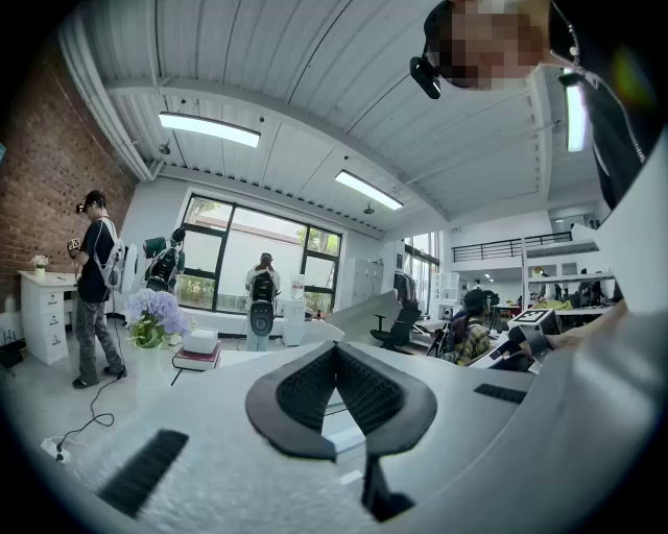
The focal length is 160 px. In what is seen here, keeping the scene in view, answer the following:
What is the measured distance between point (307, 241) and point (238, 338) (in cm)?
251.8

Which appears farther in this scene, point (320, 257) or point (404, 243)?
point (404, 243)

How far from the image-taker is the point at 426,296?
6.208m

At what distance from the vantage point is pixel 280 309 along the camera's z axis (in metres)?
3.321

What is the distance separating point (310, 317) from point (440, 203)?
11.498 feet

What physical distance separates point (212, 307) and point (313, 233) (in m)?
2.739

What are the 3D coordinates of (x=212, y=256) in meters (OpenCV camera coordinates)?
(-2.382, -0.185, 2.650)

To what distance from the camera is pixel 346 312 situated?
3.073 metres

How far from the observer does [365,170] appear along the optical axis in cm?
215.6

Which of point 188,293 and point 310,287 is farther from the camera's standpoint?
point 310,287

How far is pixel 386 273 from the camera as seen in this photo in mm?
4203

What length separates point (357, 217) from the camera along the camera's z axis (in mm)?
3790

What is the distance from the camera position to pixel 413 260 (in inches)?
228.19

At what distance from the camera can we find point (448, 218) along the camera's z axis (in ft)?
9.302

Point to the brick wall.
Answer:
(42, 177)

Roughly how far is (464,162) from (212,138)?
3.478 metres

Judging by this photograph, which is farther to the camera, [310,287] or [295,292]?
[310,287]

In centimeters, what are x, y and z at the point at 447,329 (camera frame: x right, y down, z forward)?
(94.7, 53.4, 110.8)
